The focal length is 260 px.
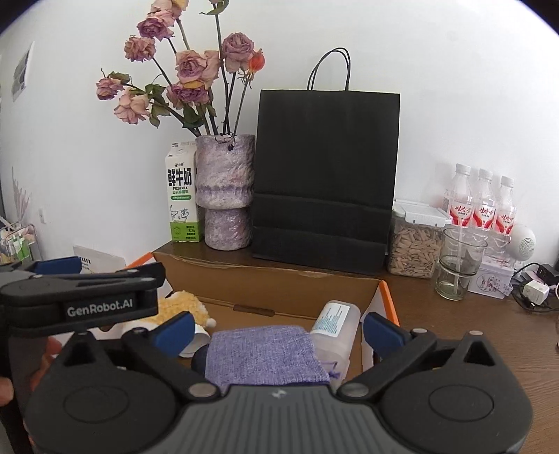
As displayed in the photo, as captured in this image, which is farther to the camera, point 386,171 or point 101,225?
point 101,225

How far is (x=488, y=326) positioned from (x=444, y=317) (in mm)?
84

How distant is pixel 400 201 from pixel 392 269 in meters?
0.146

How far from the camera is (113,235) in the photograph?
2.668 feet

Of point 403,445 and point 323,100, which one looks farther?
point 323,100

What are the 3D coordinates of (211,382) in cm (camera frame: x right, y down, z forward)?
(-1.7, 3.3, 5.8)

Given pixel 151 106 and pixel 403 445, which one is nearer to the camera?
pixel 403 445

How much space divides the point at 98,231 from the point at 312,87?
91.6 centimetres

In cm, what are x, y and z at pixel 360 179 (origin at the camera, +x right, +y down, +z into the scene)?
(13.5, -12.2, 41.0)

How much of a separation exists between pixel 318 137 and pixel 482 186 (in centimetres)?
35.5

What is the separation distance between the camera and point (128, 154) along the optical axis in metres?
0.665

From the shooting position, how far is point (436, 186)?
0.466 m

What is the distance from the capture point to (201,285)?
0.361 meters

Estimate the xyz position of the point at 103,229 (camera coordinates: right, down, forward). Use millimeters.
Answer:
(-676, -87, 826)

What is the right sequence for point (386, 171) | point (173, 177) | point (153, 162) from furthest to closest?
point (153, 162)
point (173, 177)
point (386, 171)

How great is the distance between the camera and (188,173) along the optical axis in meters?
0.526

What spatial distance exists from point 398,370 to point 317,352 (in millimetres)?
150

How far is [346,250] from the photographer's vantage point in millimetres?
463

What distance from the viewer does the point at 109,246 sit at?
84.6 centimetres

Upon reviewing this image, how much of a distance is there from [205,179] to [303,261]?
0.816ft

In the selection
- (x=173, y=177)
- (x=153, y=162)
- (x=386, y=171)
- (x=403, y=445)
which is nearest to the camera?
(x=403, y=445)

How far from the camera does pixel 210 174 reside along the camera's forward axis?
0.473 meters

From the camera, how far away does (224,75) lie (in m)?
0.360
